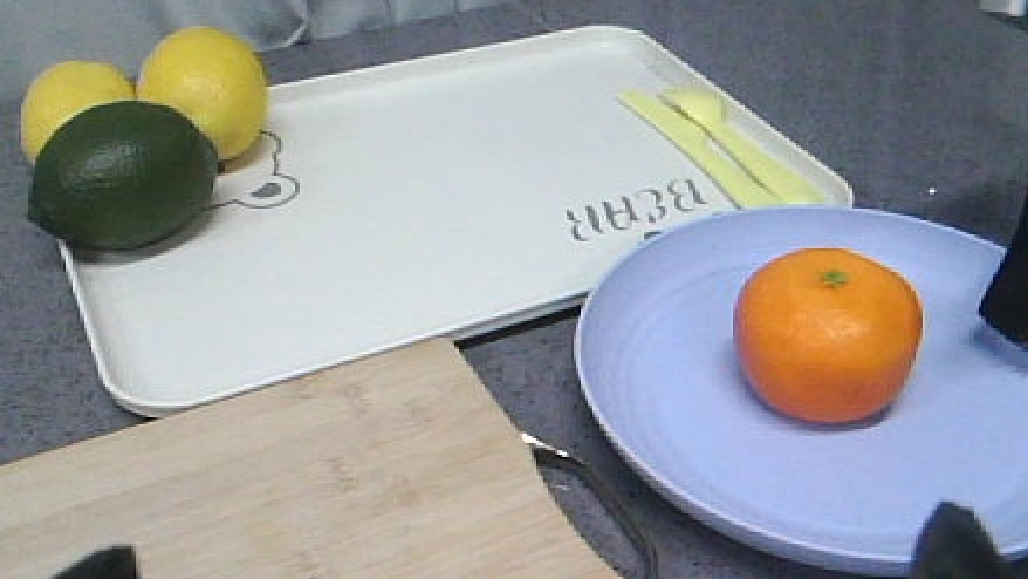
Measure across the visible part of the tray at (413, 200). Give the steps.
Actual size ≈ 32.3 cm
Edges: (73, 288), (656, 138)
Size in pixels = sqrt((656 - 73)^2 + (288 - 138)^2) = 602 px
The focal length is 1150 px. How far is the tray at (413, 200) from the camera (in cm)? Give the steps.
Depth = focal length * actual size / size in pixels = 1150 * 32.3 / 602 = 61.7 cm
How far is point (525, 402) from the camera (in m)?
0.49
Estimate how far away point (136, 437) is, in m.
0.45
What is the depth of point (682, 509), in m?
0.41
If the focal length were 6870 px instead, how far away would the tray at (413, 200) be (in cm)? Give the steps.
Depth = focal length * actual size / size in pixels = 6870 * 32.3 / 602 = 368.6 cm
